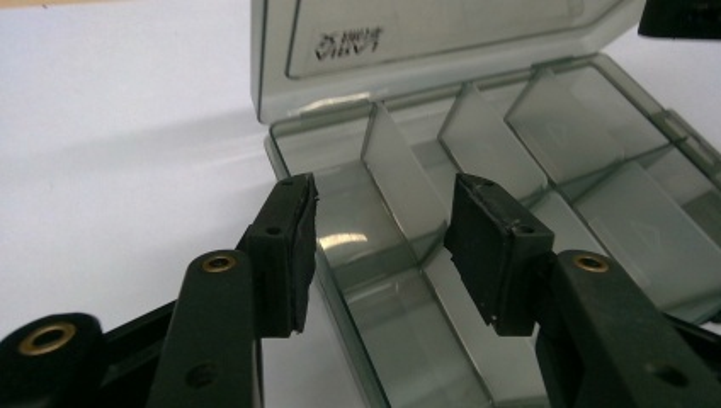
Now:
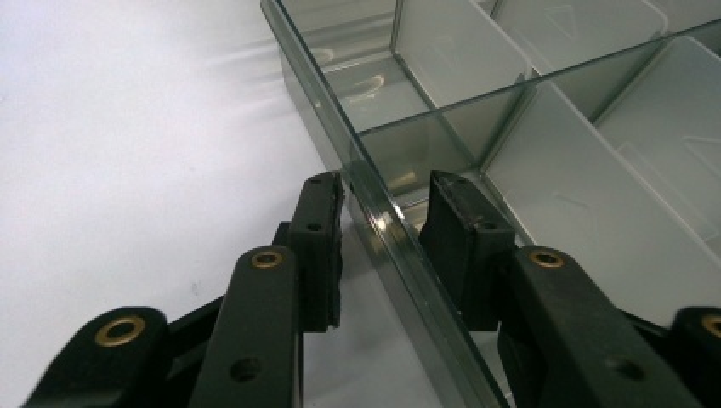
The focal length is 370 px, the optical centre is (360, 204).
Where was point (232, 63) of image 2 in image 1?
[234, 160]
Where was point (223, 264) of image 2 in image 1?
hidden
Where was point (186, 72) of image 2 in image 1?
[196, 166]
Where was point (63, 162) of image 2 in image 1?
[99, 243]
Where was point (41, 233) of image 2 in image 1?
[84, 305]
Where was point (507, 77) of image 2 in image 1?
[436, 215]
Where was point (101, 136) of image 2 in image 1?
[128, 222]
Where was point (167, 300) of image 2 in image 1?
hidden
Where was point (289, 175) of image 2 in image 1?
hidden
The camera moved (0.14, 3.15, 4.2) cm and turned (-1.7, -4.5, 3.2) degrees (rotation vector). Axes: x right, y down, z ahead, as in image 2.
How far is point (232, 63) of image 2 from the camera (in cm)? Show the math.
Same point in image 1: (234, 160)
Lens distortion: small
Corrected for the turn = (234, 160) rotated by (1.7, 4.5, -3.2) degrees = (263, 156)
Shift in y = 156 - 63 = 93 px
Pixels from centre = 156 - 204 = -48 px
Depth = (focal length * move down - pixels from centre * move ahead) / shift = (370 * 3.15 - (-48) * 4.2) / 93 = (1165.5 - (-201.6)) / 93 = 1367.1 / 93 = 14.7 cm
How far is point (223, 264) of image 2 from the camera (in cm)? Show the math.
Same point in image 1: hidden, so can't triangulate
Estimated depth ~ 10.7 cm
